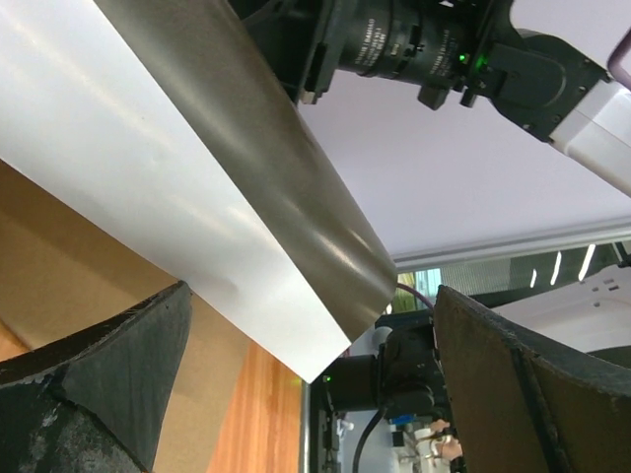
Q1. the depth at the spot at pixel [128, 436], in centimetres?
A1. The spot at pixel [128, 436] has a depth from the camera of 9.7 centimetres.

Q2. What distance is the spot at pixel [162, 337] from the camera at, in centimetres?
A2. Relative to the camera, the spot at pixel [162, 337] sits at a depth of 11.8 centimetres.

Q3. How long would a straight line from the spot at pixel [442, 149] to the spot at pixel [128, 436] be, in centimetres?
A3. The spot at pixel [442, 149] and the spot at pixel [128, 436] are 59.3 centimetres apart.

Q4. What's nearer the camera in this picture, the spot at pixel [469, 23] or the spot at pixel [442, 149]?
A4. Depth-wise, of the spot at pixel [469, 23] and the spot at pixel [442, 149], the nearer is the spot at pixel [469, 23].

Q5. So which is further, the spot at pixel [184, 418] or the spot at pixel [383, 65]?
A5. For the spot at pixel [184, 418] versus the spot at pixel [383, 65], the deeper object is the spot at pixel [383, 65].

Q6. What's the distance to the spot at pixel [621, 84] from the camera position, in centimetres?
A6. The spot at pixel [621, 84] lies at roughly 28.2 centimetres from the camera.

